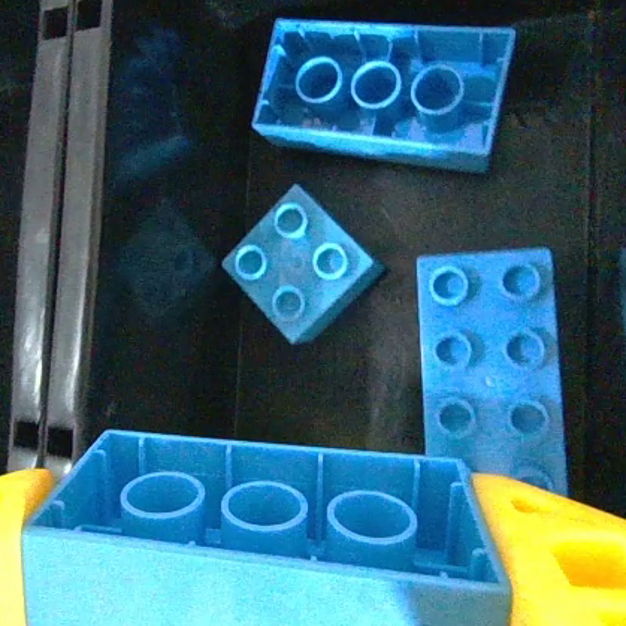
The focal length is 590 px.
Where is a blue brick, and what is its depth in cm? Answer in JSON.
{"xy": [486, 302], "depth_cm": 14.2}
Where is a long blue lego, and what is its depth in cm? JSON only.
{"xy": [377, 91], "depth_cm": 16.0}
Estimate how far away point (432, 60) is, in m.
0.154
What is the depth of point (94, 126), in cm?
12.0
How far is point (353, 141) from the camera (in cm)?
15.6
